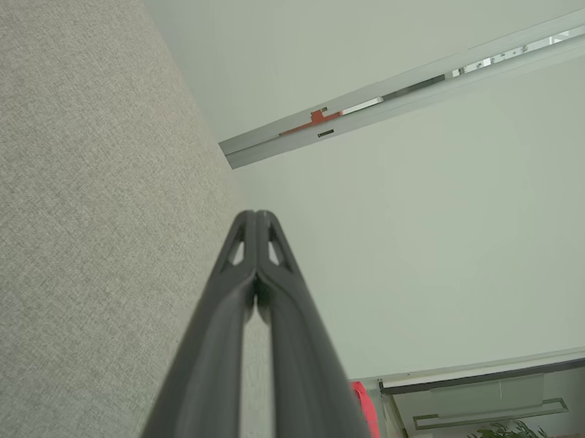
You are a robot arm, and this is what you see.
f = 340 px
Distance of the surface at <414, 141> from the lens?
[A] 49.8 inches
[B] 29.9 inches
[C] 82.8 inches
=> B
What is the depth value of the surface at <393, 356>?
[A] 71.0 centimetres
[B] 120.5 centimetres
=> B
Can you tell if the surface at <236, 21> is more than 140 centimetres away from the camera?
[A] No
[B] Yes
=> A
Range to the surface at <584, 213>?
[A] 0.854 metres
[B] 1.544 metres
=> A
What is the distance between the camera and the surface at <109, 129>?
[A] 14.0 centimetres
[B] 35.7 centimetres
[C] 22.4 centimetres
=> C
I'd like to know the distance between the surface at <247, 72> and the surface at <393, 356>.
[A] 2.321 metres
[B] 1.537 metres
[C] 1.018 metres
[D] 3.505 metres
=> C
